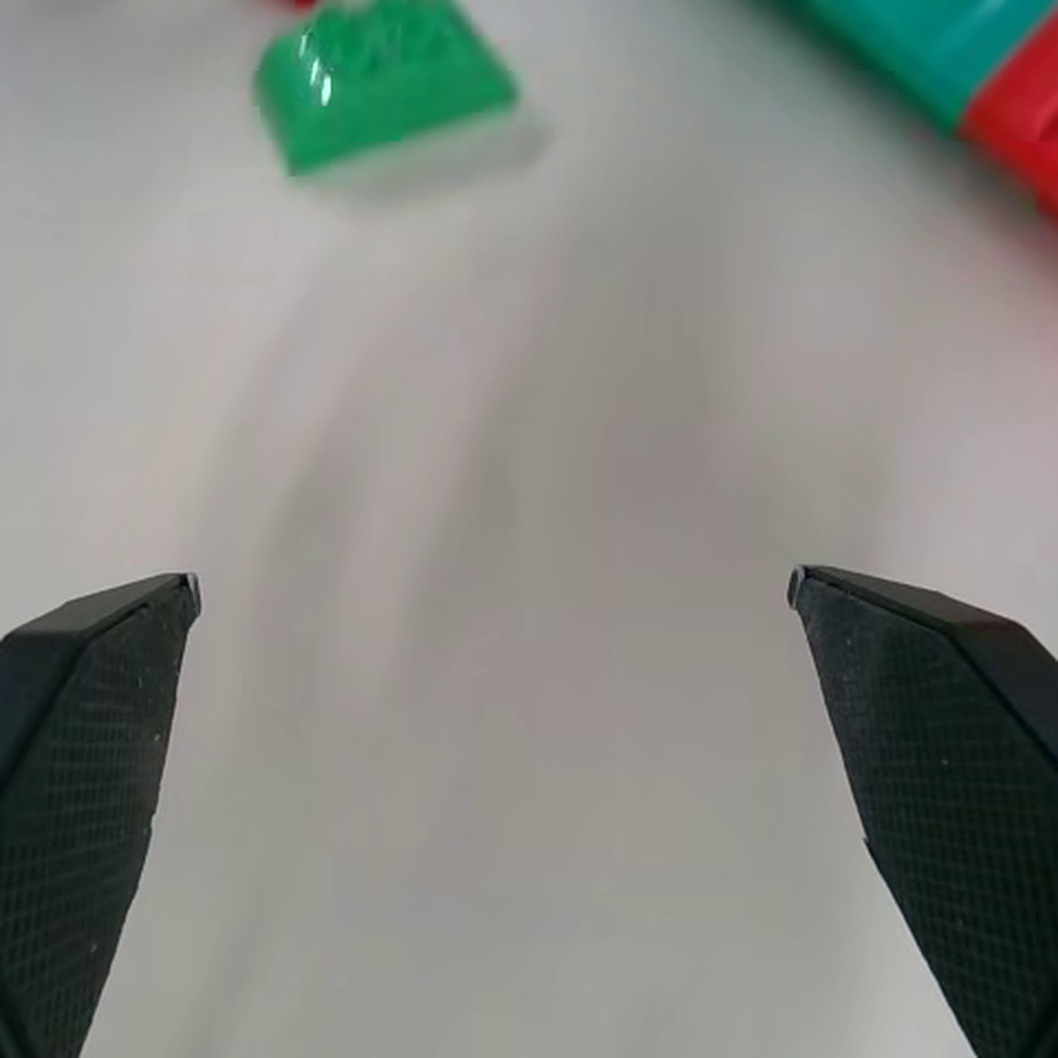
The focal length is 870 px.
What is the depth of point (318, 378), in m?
0.199
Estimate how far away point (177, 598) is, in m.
0.095
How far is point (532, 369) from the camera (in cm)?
19.4
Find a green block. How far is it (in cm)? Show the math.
Position in the image: (386, 71)
Endpoints: (261, 106), (480, 37)
Size in pixels = √((480 − 261)² + (106 − 37)²) = 230 px
Actual size ≈ 5.7 cm
Depth = focal length × actual size / size in pixels = 870 × 5.7 / 230 = 21.6 cm
